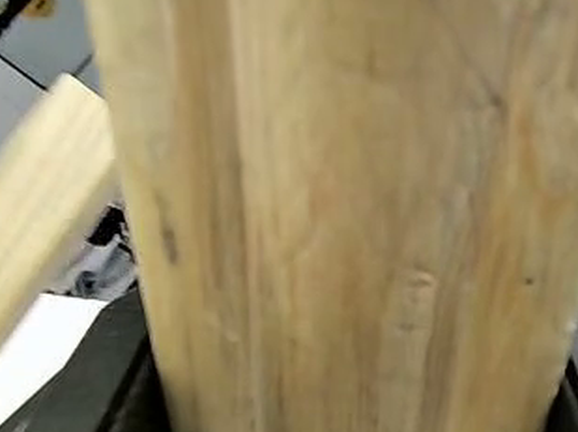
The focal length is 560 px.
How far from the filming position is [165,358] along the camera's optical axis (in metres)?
0.06

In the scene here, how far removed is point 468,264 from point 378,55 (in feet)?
0.07

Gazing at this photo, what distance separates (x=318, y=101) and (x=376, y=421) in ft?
0.12

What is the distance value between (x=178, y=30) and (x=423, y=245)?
30 mm

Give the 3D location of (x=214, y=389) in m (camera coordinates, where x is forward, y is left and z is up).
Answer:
(0.063, 0.008, -0.019)

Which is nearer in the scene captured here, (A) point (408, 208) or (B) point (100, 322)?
(A) point (408, 208)

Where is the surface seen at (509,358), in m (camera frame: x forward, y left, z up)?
(0.057, -0.023, -0.015)

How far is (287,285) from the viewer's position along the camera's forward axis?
0.186 feet

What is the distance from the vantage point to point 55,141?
0.22m

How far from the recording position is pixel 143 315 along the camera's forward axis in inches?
3.02

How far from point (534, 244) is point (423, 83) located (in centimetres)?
1.9

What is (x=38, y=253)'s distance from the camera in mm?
210

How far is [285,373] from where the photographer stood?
6.0 cm

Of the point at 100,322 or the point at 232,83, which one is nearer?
the point at 232,83

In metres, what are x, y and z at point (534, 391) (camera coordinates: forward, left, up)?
(0.058, -0.027, -0.019)

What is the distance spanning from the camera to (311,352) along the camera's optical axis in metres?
0.06

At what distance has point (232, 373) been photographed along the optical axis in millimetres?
62

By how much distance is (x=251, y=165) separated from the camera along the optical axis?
5.4 cm
